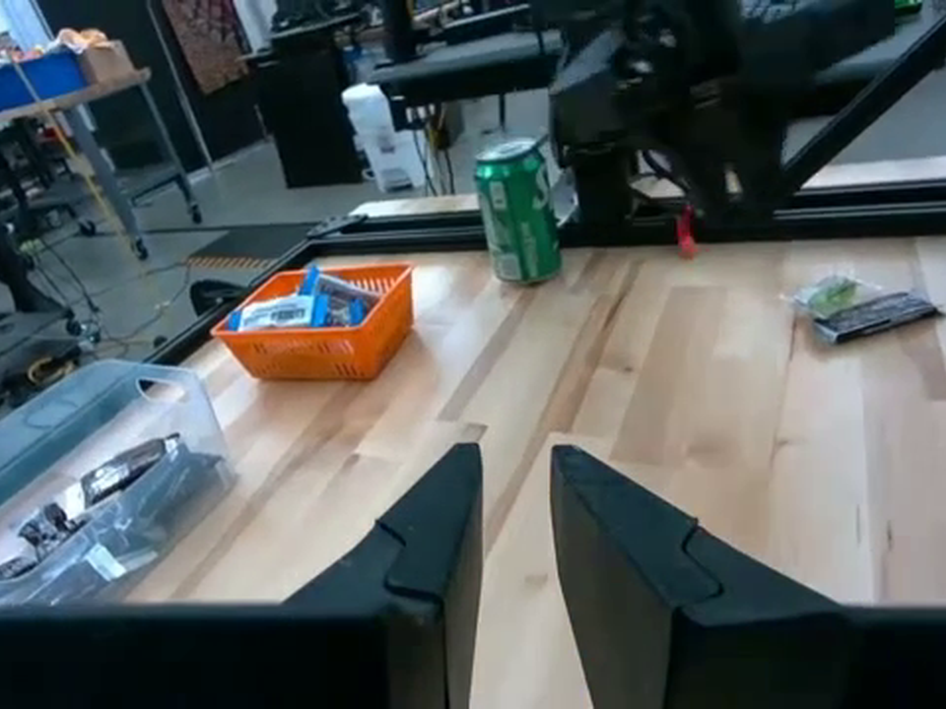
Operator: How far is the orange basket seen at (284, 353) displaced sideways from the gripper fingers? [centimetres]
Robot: It comes to 15.5 cm to the left.
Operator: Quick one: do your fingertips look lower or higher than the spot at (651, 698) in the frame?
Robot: The fingertips are higher in the frame.
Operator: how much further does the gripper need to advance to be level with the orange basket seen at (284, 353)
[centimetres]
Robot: Estimated 40.0 cm.
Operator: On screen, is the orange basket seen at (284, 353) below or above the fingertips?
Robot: In the picture, the orange basket seen at (284, 353) is above the fingertips.
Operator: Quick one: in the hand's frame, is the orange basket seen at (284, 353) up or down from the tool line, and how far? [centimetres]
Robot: Move 11.9 cm down.
